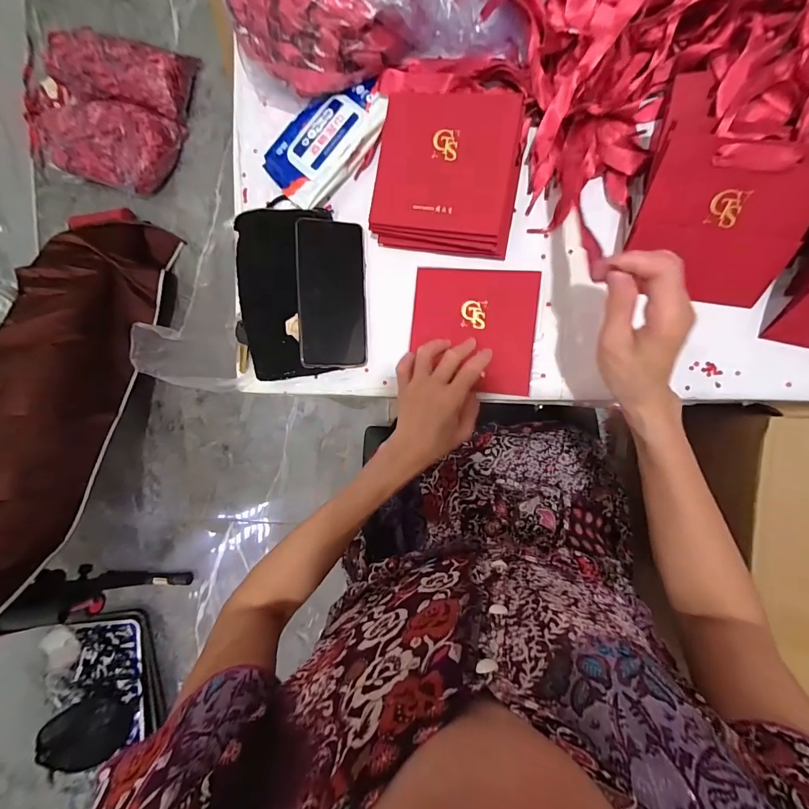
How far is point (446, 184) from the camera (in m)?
0.402
